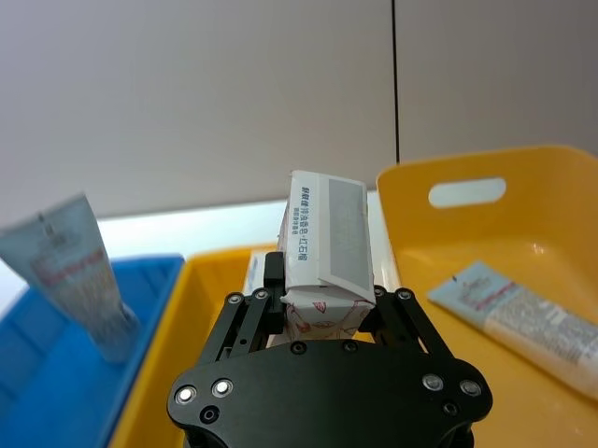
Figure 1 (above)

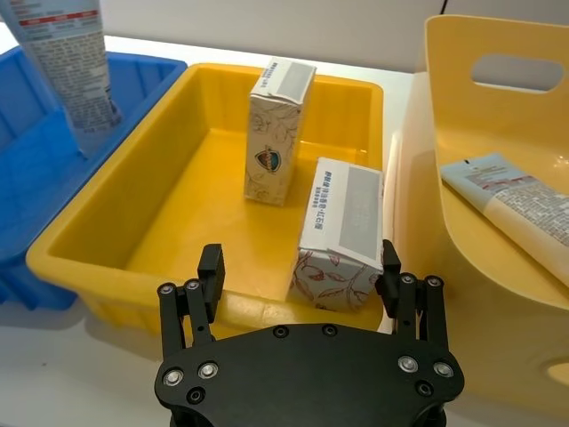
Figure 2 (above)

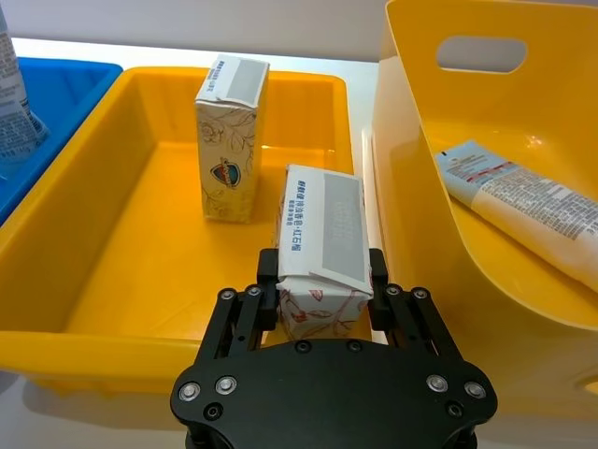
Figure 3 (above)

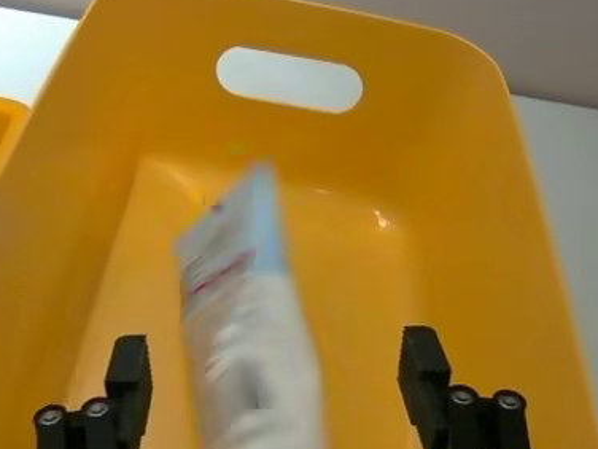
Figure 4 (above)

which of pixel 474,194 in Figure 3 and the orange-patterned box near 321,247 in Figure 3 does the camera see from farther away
Pixel 474,194 in Figure 3.

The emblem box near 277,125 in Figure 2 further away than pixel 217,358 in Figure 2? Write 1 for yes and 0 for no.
1

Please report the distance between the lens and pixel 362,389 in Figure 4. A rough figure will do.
0.30 m.

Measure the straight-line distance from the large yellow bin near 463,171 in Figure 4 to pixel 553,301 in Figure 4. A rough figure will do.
0.11 m.

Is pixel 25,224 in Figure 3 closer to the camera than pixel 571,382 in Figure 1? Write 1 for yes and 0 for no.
1

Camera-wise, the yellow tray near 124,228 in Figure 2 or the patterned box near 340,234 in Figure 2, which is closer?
The patterned box.

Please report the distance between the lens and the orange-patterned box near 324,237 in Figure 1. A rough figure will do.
0.15 m.

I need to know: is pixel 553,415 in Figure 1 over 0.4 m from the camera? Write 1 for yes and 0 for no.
0

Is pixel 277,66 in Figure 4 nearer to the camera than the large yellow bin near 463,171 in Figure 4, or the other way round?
The large yellow bin near 463,171 in Figure 4.

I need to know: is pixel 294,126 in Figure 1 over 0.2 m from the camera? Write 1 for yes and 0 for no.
1

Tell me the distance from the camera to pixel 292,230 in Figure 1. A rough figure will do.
0.15 m.

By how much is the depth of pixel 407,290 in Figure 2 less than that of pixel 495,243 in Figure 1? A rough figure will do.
0.25 m.

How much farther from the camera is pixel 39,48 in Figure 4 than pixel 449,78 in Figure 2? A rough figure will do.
0.10 m.

